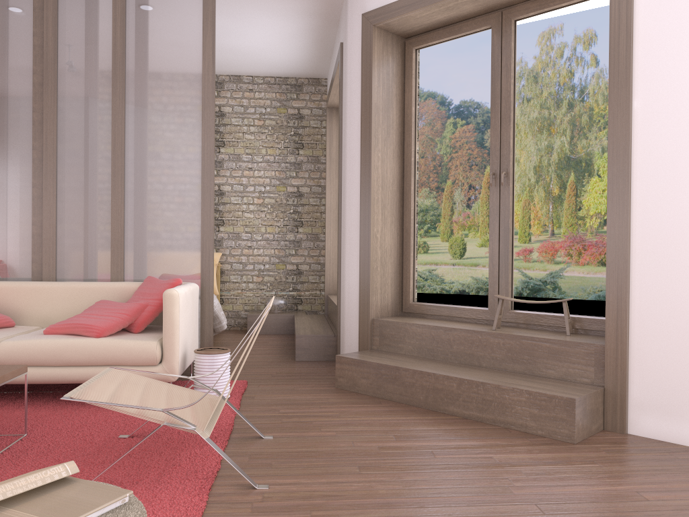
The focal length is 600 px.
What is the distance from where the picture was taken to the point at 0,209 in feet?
15.5

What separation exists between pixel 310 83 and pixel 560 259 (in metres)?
4.71

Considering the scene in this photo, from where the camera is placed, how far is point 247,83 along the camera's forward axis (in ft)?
24.9

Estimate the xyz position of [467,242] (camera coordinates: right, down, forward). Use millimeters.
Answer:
(924, -124, 4490)

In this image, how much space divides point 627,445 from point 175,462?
2.28 meters

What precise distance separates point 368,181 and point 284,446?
7.55ft

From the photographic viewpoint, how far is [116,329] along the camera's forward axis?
3.85 m

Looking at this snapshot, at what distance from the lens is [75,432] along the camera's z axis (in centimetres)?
320

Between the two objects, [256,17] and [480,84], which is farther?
[256,17]

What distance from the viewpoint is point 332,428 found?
337 centimetres

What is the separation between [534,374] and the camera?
3.71 m

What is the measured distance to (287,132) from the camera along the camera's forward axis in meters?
7.65

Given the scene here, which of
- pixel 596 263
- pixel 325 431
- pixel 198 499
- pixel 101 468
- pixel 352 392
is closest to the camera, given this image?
pixel 198 499

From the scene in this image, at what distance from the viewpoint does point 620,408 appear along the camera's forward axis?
131 inches

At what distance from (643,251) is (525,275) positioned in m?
0.98

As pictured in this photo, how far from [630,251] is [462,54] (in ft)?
6.73

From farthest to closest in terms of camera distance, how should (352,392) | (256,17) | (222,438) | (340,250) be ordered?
(256,17), (340,250), (352,392), (222,438)

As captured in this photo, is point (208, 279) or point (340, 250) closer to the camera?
point (208, 279)

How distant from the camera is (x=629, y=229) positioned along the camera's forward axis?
3303mm

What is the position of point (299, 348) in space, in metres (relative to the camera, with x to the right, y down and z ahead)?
(-0.42, 0.82, 5.46)

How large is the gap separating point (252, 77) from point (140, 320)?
452cm

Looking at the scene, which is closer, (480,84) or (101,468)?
(101,468)

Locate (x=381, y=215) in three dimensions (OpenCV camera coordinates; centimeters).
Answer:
(30, -34, 473)
